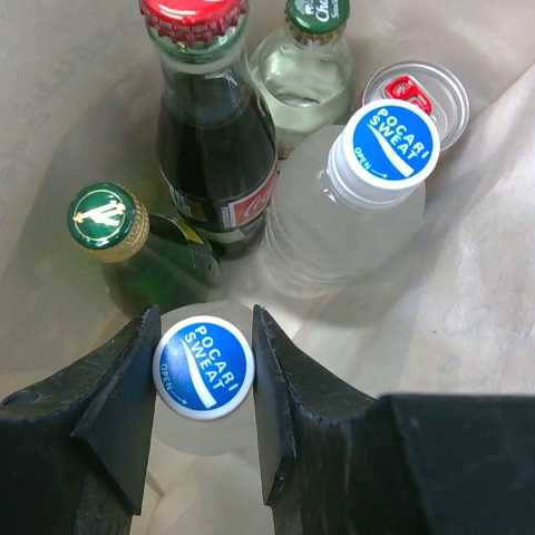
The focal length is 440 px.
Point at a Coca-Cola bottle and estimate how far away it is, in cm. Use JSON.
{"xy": [216, 128], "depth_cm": 15.4}
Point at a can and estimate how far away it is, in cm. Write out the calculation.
Location: (425, 84)
Edges: (378, 72), (467, 123)
Size in the image = √((467 - 378)² + (123 - 72)²) = 103 px
Real size ≈ 5.0 cm
Distance = focal length × real size / size in the image = 440 × 5.0 / 103 = 21.4 cm
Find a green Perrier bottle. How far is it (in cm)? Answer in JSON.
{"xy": [159, 262], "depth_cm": 19.5}
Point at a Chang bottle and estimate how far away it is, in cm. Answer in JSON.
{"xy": [303, 64], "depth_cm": 20.9}
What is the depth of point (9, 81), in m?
0.146
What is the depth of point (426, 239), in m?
0.198
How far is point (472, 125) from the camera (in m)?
0.217
